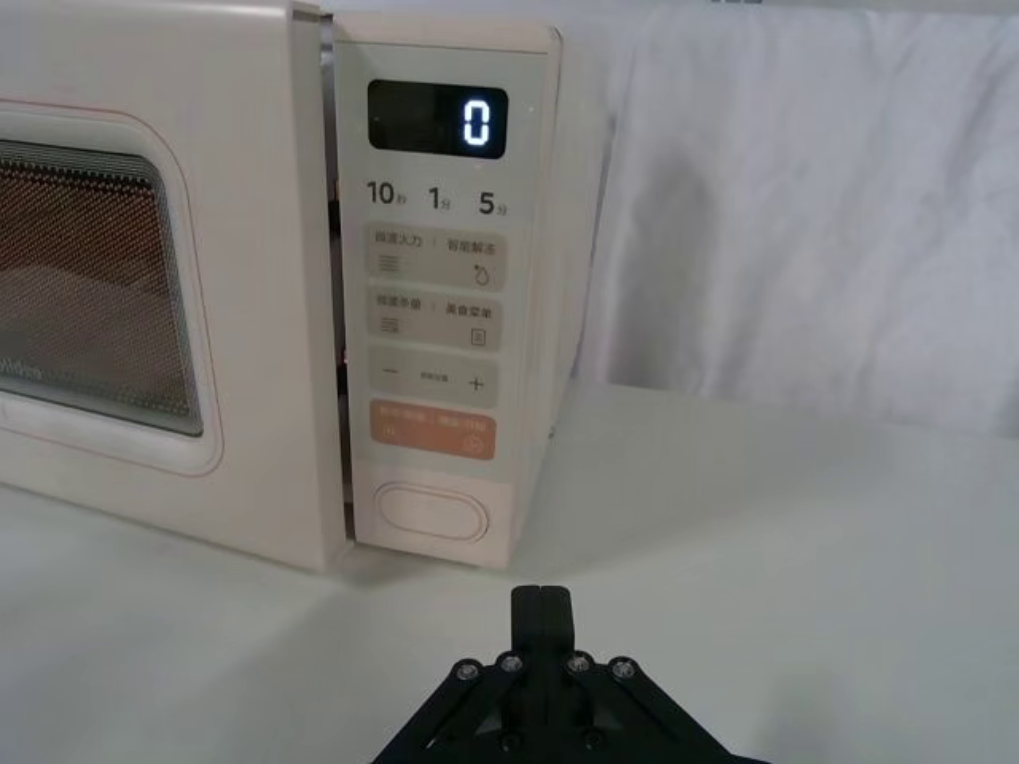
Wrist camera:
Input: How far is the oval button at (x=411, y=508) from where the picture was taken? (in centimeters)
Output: The depth is 31 centimeters.
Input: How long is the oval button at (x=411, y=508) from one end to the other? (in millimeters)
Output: Roughly 56 millimeters.
